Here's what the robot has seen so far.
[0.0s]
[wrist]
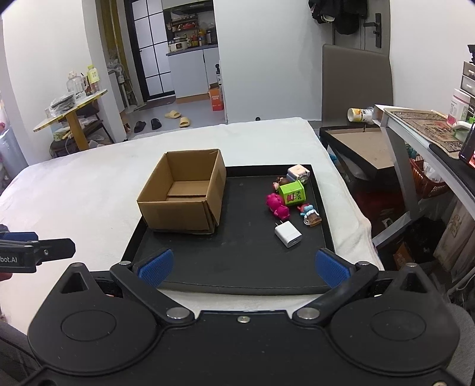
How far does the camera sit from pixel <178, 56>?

2421 millimetres.

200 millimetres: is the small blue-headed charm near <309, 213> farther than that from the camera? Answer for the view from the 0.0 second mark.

Yes.

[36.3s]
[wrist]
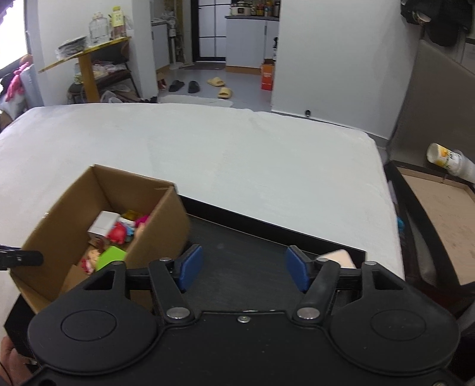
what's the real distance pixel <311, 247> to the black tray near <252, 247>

80 millimetres.

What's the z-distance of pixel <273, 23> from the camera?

1919 millimetres.

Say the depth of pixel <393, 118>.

1247 millimetres.

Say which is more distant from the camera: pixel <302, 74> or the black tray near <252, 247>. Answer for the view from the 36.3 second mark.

Pixel <302, 74>.

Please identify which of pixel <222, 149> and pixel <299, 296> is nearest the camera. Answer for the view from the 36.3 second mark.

Pixel <299, 296>.

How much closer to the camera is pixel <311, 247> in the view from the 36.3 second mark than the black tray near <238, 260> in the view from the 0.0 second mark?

137 millimetres.

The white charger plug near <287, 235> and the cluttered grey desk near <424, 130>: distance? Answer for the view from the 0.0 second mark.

351 millimetres.

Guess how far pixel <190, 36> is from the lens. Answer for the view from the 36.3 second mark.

2593 millimetres.

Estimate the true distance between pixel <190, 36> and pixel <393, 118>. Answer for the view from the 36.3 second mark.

2926 millimetres.

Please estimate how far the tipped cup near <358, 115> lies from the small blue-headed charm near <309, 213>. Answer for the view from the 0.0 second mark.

652 millimetres.

